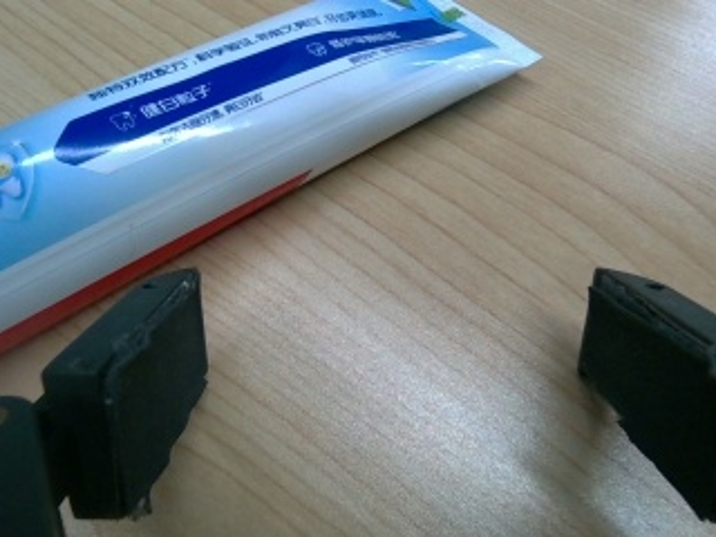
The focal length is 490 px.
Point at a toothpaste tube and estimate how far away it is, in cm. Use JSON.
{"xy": [25, 220], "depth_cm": 8.9}
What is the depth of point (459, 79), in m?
0.129
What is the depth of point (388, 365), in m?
0.104
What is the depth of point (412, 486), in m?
0.093
